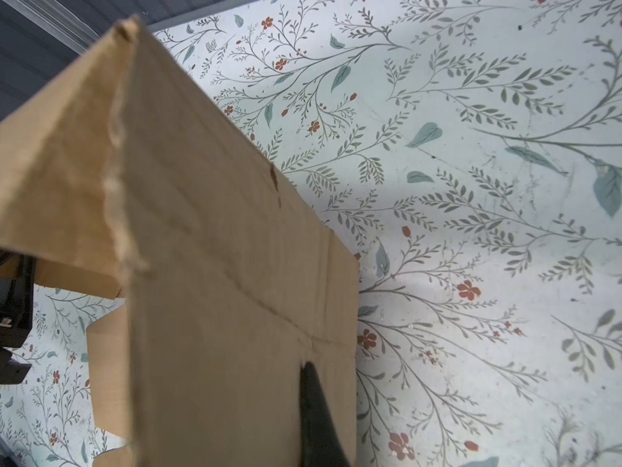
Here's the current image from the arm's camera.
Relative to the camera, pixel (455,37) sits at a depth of 25.5 centimetres.
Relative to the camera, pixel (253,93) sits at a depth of 34.2 centimetres.
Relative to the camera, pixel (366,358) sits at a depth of 23.4 centimetres.
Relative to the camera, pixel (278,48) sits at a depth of 33.9 centimetres.
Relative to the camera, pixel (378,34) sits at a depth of 28.7 centimetres.
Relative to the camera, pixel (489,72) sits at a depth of 23.8 centimetres.
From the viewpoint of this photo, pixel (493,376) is 20.1 centimetres away.
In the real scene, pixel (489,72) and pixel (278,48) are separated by 24.5 centimetres, point to point.
